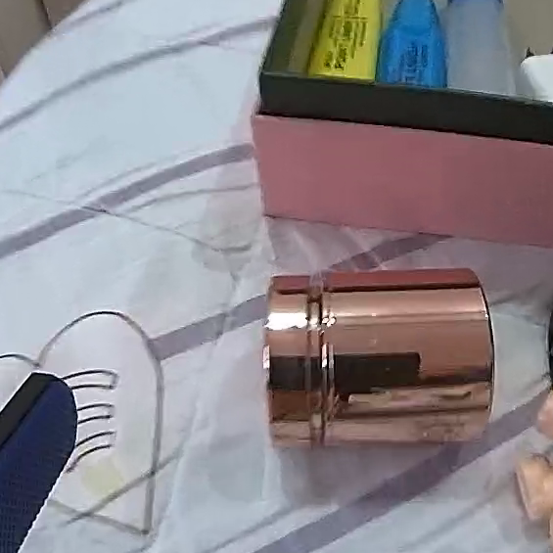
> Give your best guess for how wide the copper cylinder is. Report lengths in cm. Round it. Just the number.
5
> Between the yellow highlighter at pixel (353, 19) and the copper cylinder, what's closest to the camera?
copper cylinder
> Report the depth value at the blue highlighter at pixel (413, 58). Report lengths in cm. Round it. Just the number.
23
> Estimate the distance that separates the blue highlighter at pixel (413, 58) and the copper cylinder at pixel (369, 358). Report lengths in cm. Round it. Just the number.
13
